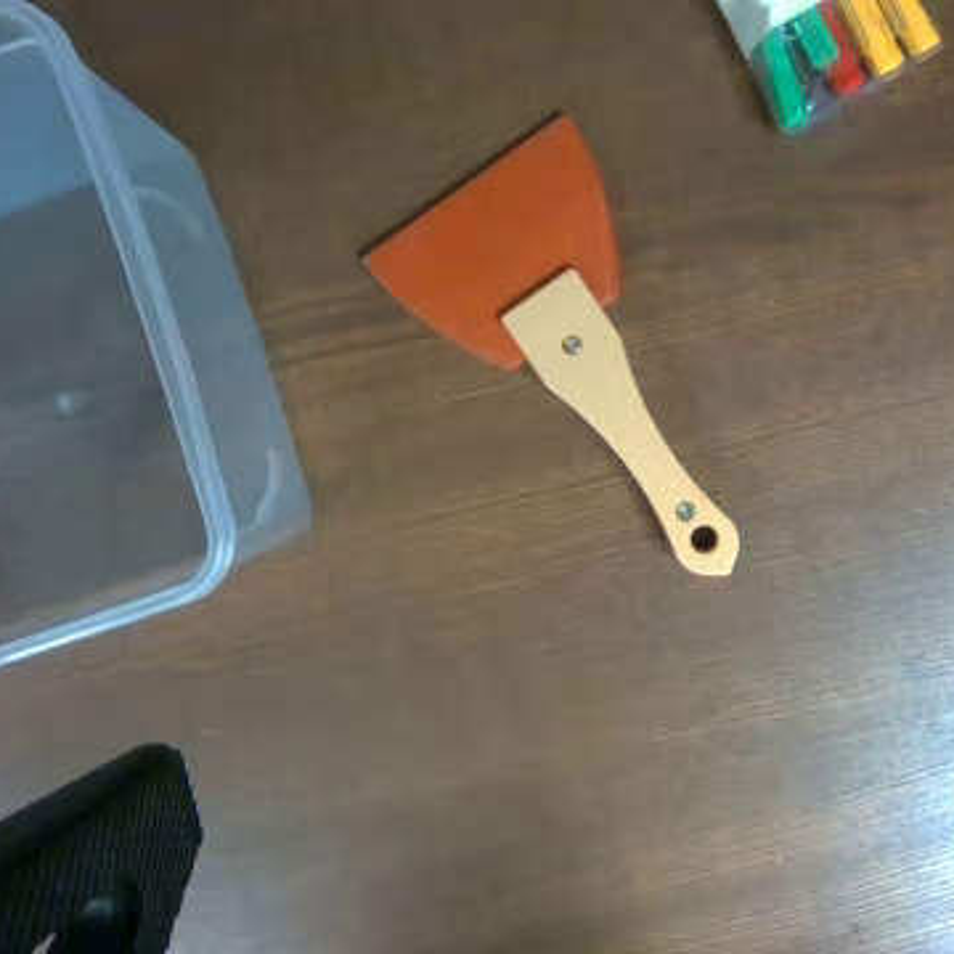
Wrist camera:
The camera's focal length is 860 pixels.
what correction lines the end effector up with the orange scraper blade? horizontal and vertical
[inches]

Shift it 1.1 in left and 0.8 in up.

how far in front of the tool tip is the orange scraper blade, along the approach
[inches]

The orange scraper blade: 10.7 in.

